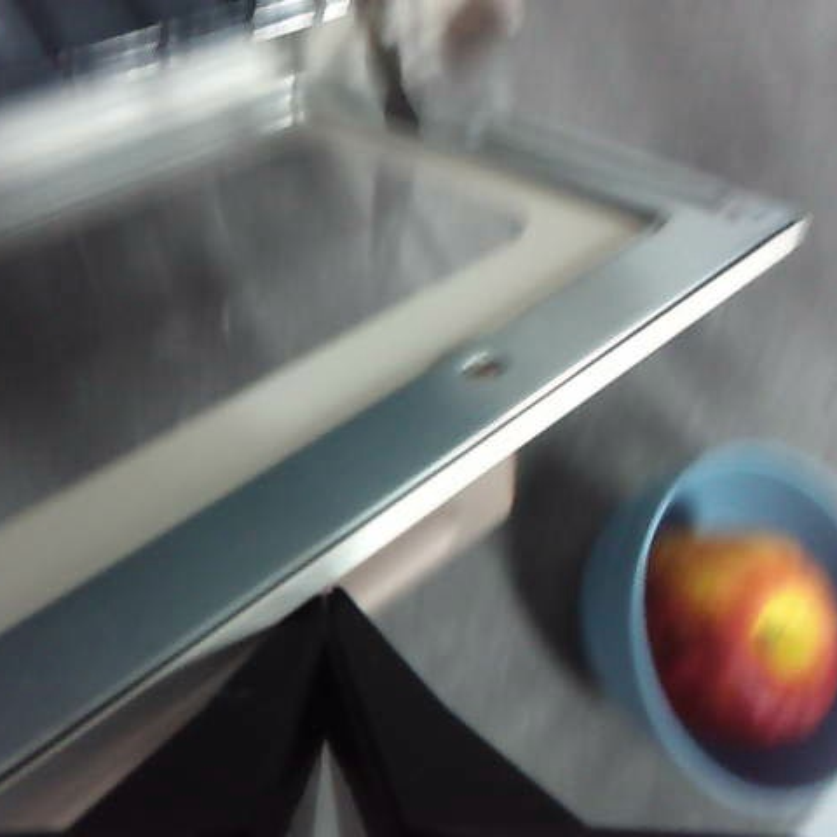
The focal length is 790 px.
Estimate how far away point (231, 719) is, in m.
0.084
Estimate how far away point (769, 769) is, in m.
0.269
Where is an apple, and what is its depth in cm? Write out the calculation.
Pixel: (743, 614)
Edges: (741, 743), (749, 534)
Span in pixels = √((749 − 741)² + (743 − 534)²) = 209 px
Real span ≈ 7.2 cm
Depth = focal length × real span / span in pixels = 790 × 7.2 / 209 = 27.2 cm
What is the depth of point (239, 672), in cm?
9.4
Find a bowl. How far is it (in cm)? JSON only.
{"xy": [755, 487], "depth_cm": 31.3}
